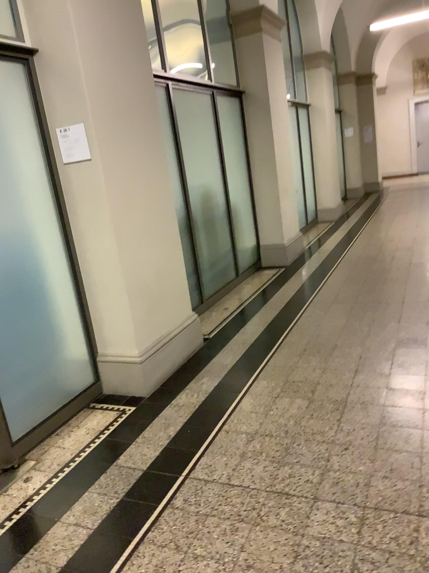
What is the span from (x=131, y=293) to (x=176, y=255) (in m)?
0.65

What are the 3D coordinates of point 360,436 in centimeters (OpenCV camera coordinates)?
(72, 77, 235)

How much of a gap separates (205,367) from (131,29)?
231cm

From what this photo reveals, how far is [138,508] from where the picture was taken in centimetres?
207

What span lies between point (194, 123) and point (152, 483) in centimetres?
354

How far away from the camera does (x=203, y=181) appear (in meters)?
4.80

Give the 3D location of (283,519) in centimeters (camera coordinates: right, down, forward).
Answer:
(28, 95, 189)

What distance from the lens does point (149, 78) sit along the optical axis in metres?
3.30

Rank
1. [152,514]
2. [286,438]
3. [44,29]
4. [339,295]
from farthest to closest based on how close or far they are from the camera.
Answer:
[339,295] > [44,29] > [286,438] > [152,514]

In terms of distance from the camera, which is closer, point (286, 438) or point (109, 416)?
point (286, 438)

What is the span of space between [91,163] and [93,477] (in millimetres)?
1741

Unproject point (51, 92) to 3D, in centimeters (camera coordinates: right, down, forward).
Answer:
(-96, -111, 282)

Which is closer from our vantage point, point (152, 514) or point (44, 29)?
point (152, 514)

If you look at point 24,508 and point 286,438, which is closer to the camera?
point 24,508

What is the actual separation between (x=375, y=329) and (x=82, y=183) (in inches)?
93.3

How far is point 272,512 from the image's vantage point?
193 cm

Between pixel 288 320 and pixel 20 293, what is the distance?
2.28 meters

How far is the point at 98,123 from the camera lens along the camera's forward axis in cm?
285

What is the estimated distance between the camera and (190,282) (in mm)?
4133

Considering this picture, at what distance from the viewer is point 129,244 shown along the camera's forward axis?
9.96ft

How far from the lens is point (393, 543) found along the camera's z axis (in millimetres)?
1705

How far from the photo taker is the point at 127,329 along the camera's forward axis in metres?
3.08

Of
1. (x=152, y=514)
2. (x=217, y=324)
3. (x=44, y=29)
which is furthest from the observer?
(x=217, y=324)
